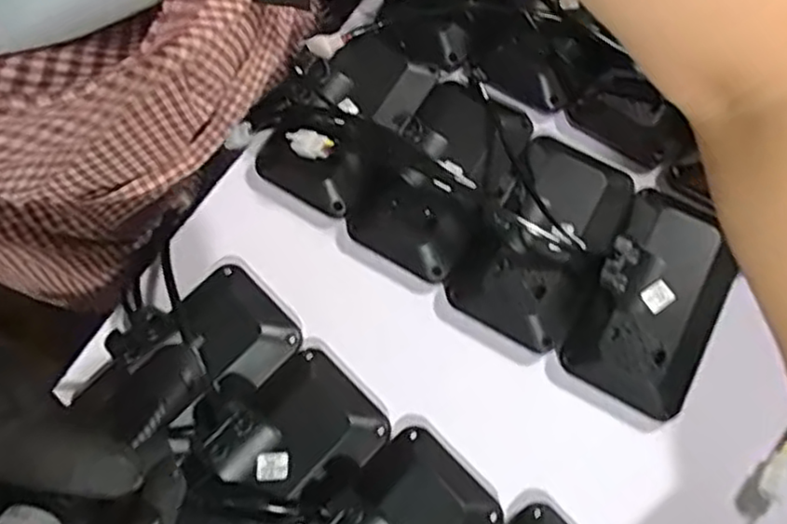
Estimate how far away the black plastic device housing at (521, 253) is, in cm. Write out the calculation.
Opposite edges: (584, 154), (496, 332)
Physical span: about 15.0 cm
Apparent span = sqrt((584 - 496)^2 + (332 - 154)^2) = 199 px
Focal length: about 700 px
Distance from the camera = focal length * physical span / apparent span = 700 * 15.0 / 199 = 52.8 cm
